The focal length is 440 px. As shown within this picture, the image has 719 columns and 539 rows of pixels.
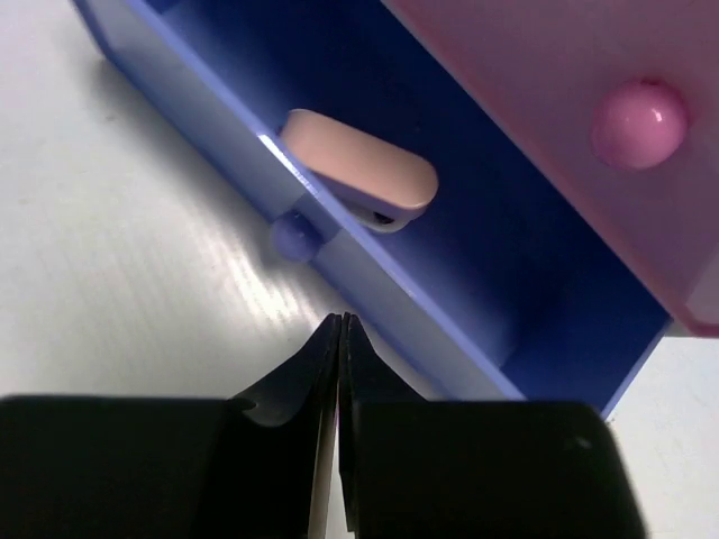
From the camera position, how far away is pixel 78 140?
176 millimetres

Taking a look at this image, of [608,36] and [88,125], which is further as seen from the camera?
[88,125]

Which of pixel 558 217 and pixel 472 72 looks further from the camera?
pixel 558 217

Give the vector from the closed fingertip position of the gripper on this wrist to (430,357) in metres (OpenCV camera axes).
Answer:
(0.033, 0.014, 0.013)

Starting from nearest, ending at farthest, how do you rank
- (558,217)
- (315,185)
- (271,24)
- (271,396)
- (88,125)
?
(271,396) < (315,185) < (88,125) < (271,24) < (558,217)

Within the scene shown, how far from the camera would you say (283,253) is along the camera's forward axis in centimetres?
15.5

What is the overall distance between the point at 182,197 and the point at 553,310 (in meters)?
0.17

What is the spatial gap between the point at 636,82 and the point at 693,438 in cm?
23.5

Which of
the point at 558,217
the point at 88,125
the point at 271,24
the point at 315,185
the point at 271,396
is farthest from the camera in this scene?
the point at 558,217

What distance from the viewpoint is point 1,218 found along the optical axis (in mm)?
166

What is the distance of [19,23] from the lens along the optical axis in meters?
0.17

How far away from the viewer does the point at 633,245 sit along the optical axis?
0.13m

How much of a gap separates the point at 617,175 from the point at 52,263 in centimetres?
19.5

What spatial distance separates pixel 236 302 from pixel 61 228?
0.240ft

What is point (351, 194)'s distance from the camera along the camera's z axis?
0.537 feet

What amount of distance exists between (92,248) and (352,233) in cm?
11.6

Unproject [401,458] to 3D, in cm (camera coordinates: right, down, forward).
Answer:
(0.3, 1.3, 3.1)

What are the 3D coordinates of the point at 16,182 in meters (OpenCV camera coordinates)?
(-0.133, -0.036, 0.168)

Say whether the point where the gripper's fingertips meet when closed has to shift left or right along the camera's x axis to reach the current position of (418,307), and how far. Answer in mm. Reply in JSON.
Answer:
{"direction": "right", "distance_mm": 23}

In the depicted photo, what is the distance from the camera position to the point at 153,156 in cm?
18.2

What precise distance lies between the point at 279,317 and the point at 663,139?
0.480 feet

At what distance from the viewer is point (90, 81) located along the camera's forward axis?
0.18m

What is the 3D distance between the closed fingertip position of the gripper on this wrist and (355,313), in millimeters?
49

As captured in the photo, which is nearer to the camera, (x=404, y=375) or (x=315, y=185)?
(x=315, y=185)

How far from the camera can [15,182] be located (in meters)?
0.17

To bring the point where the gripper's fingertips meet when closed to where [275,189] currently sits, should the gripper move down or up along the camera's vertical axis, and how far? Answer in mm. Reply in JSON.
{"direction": "up", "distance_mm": 45}

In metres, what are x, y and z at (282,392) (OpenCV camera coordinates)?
(-0.014, 0.022, 0.082)
